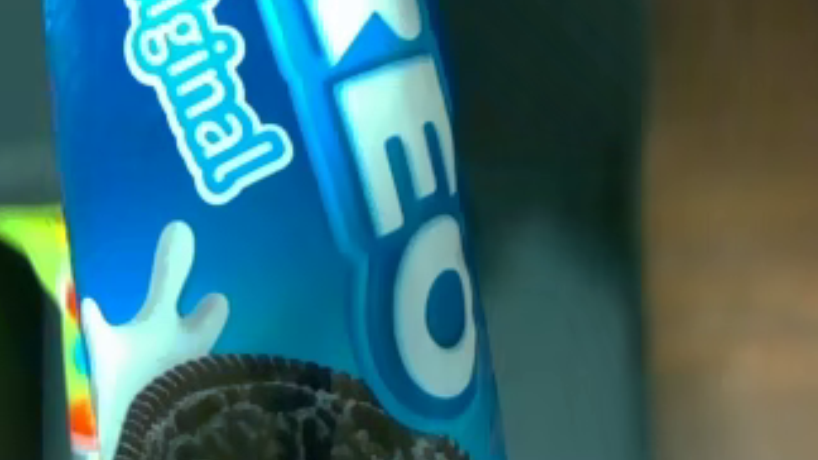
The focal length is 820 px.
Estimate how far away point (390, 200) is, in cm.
7.7
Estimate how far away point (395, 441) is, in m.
0.072
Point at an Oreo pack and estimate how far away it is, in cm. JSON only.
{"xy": [286, 329], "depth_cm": 7.2}
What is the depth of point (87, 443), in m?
0.261
